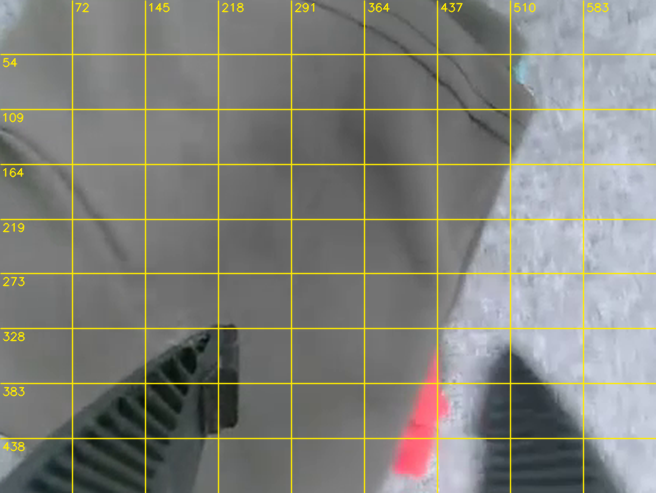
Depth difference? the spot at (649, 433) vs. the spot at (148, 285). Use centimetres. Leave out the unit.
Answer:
10.5
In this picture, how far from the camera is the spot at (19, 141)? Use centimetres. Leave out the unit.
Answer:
19.9
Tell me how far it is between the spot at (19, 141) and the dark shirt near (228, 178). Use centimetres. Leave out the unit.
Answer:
6.6
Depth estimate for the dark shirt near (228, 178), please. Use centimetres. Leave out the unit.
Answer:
21.4
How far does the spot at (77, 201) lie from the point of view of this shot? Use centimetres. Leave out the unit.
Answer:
20.2
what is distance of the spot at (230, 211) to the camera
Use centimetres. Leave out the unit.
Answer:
21.5
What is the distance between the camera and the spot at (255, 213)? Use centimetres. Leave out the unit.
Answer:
21.7
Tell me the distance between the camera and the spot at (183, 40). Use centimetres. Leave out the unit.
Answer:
20.6
